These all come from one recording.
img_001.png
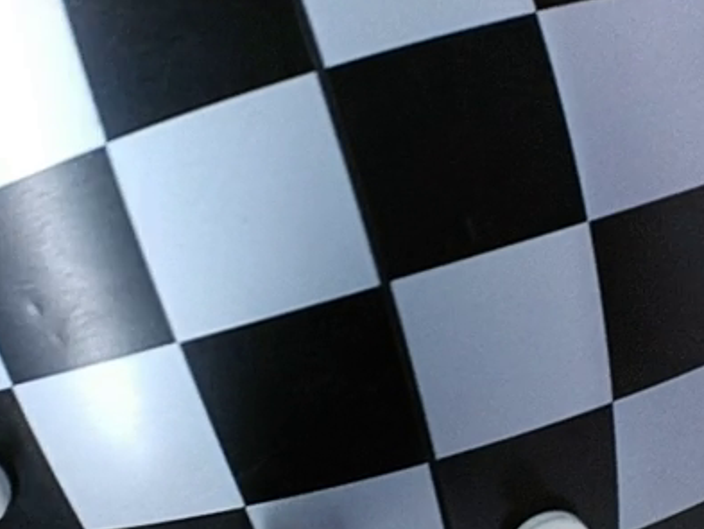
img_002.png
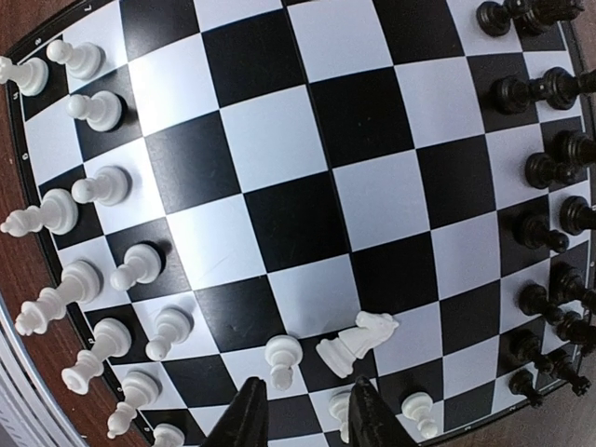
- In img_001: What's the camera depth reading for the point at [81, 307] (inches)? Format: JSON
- {"value_in": 3.4}
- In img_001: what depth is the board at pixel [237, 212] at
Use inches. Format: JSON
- {"value_in": 3.3}
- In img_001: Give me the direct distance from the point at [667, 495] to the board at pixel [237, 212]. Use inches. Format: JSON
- {"value_in": 3.7}
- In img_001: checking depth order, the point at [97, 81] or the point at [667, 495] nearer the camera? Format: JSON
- {"value": "point at [97, 81]"}
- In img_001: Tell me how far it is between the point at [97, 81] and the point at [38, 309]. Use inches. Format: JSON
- {"value_in": 1.4}
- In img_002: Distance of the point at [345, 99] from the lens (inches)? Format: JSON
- {"value_in": 4.1}
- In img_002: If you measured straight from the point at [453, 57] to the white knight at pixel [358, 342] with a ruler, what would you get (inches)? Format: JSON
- {"value_in": 4.5}
